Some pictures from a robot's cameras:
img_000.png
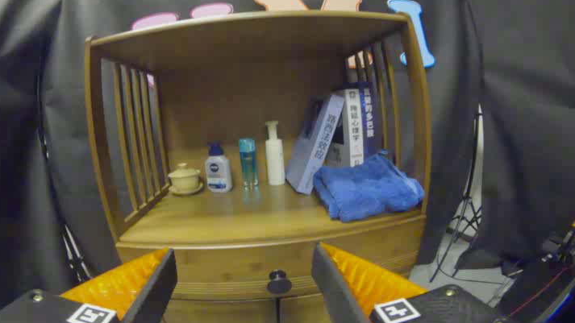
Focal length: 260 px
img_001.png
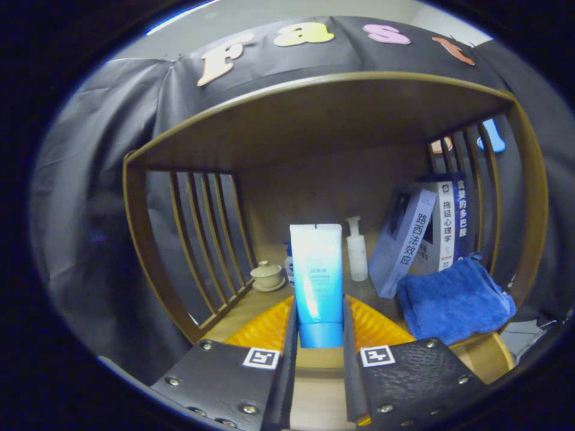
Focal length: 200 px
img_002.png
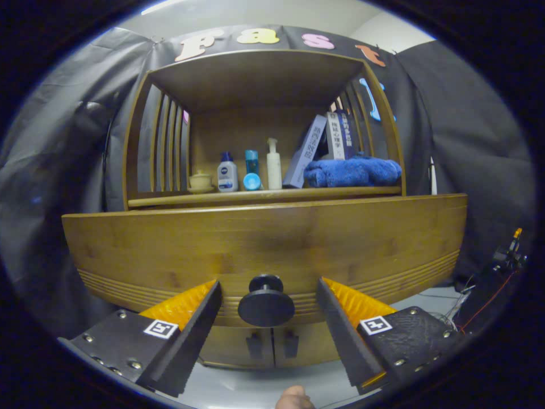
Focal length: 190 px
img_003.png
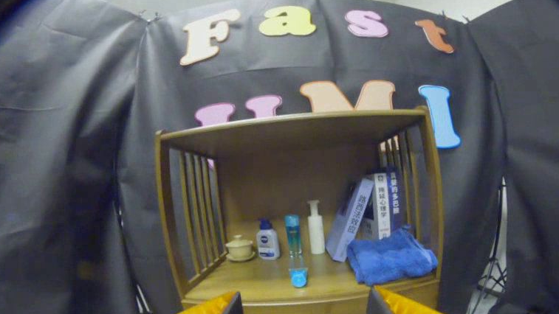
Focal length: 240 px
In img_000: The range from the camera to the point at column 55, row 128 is 53.7 centimetres.
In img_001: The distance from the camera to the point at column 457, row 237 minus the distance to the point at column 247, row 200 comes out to -29.6 centimetres.
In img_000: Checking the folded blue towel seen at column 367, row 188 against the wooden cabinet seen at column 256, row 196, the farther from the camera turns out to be the wooden cabinet.
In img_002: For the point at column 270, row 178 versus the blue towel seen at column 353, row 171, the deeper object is the point at column 270, row 178.
